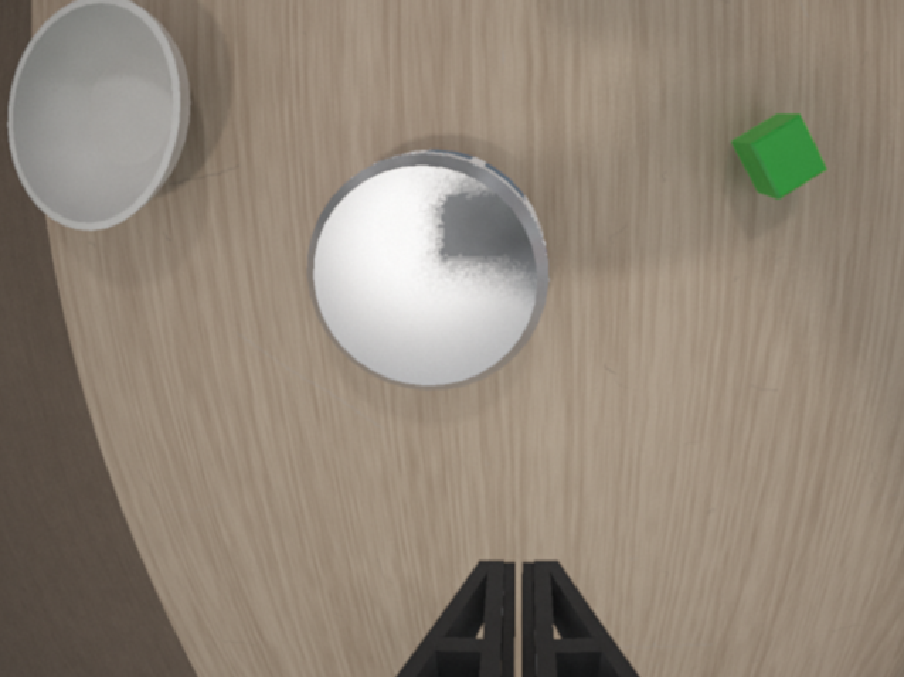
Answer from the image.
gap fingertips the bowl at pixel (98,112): 0.251 m
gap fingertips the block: 0.171 m
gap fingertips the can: 0.121 m
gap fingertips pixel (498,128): 0.167 m
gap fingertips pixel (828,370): 0.205 m
